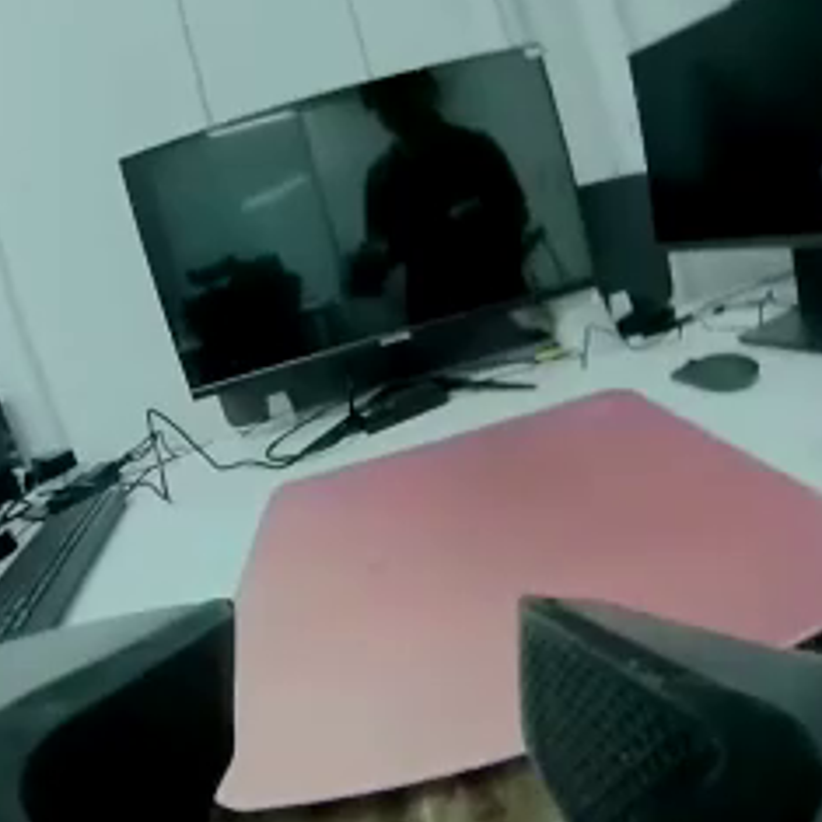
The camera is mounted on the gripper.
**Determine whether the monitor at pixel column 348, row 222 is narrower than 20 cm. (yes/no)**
No

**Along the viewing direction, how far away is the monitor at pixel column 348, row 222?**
Approximately 70.8 cm

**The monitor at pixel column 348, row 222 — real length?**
Approximately 61.5 cm

